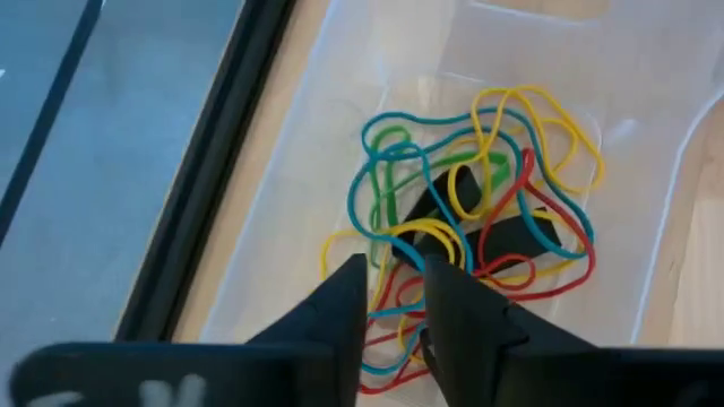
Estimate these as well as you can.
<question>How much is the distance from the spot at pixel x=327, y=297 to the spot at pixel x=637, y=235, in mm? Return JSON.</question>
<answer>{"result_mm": 174}</answer>
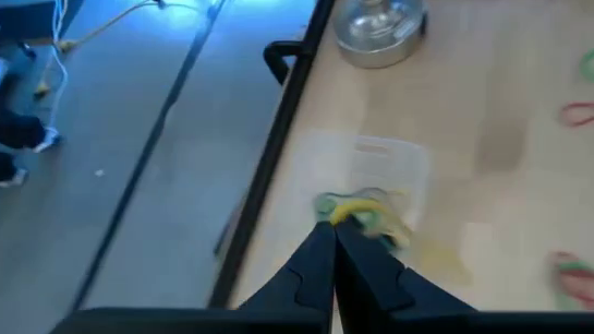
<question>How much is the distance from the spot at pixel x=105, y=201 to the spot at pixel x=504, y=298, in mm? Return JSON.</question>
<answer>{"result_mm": 1739}</answer>
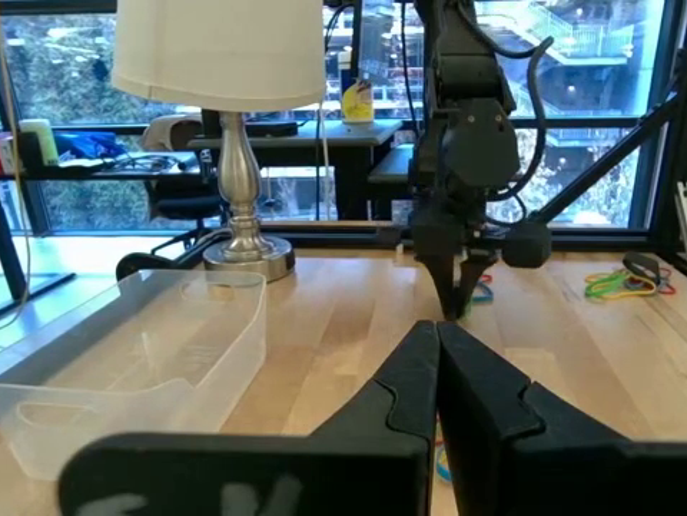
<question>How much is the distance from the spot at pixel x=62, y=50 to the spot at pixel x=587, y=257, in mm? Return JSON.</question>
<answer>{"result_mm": 3460}</answer>
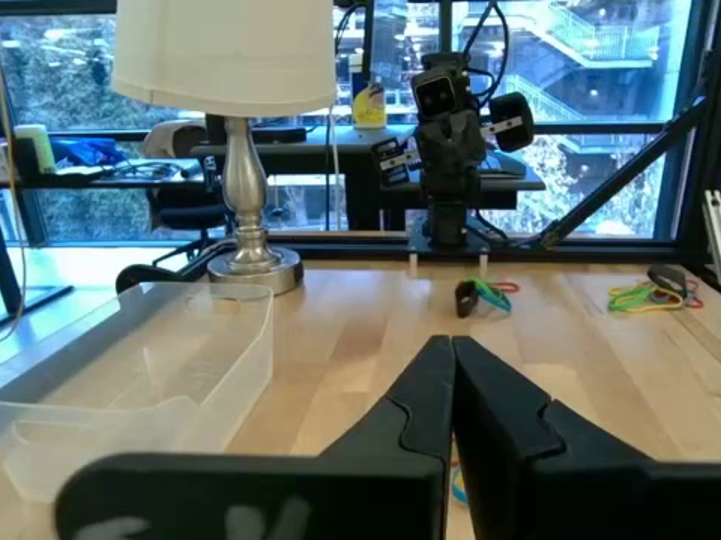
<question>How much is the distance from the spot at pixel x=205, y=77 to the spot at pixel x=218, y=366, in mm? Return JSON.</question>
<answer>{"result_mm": 286}</answer>
